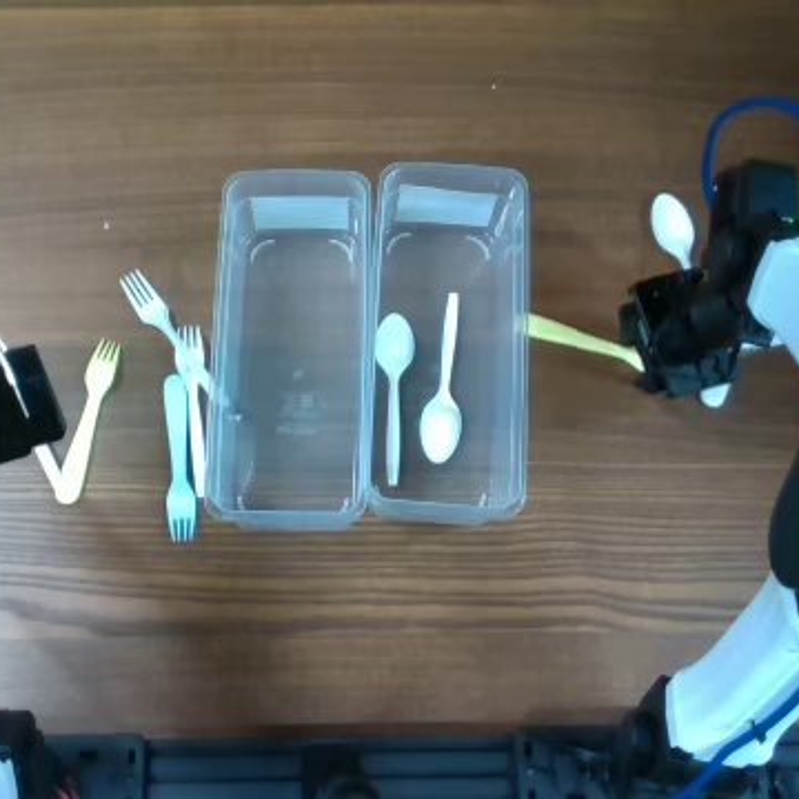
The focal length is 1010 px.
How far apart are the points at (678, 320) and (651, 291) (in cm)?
5.1
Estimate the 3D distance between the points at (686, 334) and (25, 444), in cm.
51.7
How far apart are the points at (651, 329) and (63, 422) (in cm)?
48.9
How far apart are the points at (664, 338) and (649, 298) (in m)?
0.039
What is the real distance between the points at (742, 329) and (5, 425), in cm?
53.8
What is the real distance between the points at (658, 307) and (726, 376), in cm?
8.0
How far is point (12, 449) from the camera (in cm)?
67.0
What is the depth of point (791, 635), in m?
0.552
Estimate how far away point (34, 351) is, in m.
0.677
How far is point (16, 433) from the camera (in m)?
0.667
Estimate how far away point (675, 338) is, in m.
0.824
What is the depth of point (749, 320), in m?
0.745
